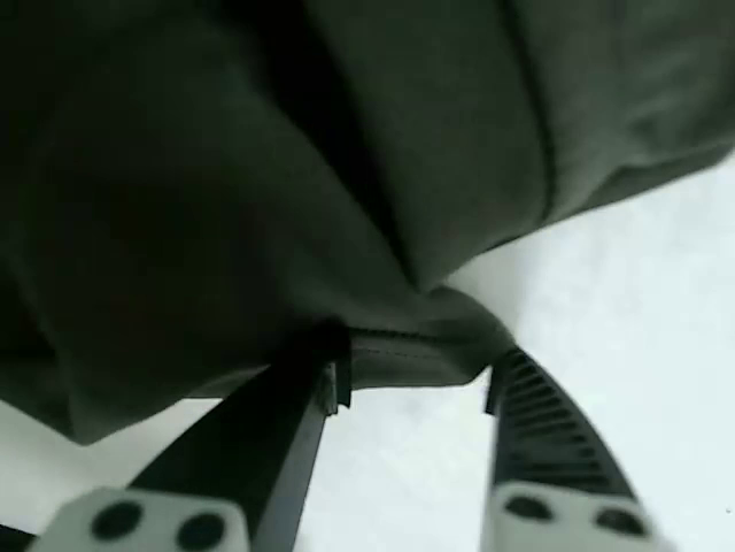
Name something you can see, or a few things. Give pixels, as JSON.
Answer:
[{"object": "black shirt", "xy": [286, 171]}]

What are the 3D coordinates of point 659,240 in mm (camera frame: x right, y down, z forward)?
(50, -6, 93)

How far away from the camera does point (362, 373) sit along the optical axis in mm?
126

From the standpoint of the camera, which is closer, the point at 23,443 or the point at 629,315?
the point at 629,315

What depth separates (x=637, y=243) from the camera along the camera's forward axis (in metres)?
0.09

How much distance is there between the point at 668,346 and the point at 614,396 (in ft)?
0.06

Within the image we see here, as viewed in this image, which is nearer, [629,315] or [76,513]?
[76,513]

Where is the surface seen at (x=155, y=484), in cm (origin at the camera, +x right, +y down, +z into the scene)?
(-3.6, 3.3, 8.3)

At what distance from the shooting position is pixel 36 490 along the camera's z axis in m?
0.19

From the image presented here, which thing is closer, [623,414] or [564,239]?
[564,239]

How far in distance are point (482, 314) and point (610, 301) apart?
0.03 metres

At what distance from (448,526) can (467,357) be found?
90mm

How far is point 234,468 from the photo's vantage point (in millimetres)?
86

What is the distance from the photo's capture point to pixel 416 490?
16.3 centimetres

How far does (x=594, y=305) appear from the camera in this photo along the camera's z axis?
105mm

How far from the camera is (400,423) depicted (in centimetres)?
13.9

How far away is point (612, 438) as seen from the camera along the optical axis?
5.38 inches

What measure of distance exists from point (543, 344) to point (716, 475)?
7.4 cm
